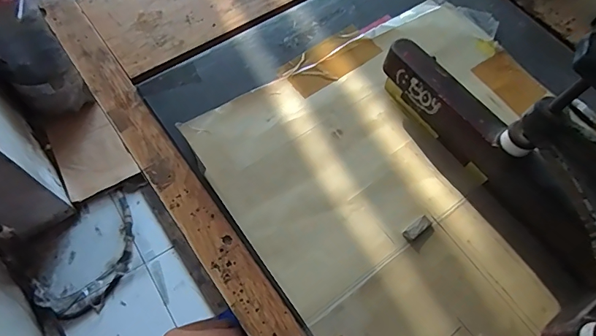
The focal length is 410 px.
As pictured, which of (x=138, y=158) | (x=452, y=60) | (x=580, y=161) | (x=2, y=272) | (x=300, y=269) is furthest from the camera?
(x=2, y=272)

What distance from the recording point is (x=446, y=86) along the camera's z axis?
0.33m

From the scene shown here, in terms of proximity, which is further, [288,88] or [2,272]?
[2,272]

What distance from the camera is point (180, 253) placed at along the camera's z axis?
3.881ft

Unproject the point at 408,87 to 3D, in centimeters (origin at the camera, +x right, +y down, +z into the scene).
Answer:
(9.5, -6.9, 35.0)

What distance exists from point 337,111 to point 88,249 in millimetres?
1053

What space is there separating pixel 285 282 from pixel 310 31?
25.5 cm

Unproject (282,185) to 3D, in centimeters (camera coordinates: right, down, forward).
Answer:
(-1.3, 1.4, 34.6)

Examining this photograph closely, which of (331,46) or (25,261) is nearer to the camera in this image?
(331,46)

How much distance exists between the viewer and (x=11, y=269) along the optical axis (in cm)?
111.8

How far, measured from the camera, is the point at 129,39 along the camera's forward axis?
0.41 m

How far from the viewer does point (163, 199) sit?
0.34 metres

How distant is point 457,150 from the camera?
34.9cm

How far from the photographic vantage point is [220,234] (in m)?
0.33

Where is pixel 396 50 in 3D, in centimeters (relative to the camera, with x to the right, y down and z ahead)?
(8.3, -10.0, 34.7)

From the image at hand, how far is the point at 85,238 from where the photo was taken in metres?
1.18

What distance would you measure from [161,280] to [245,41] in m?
0.92

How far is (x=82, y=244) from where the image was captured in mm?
1175

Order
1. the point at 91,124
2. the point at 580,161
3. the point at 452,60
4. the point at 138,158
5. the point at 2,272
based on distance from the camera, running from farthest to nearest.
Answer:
the point at 91,124 > the point at 2,272 > the point at 452,60 > the point at 138,158 > the point at 580,161

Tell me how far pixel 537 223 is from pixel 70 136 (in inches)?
53.15

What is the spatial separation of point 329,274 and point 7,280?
1.08m

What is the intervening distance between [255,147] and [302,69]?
100 millimetres

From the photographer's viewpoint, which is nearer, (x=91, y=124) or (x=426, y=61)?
(x=426, y=61)
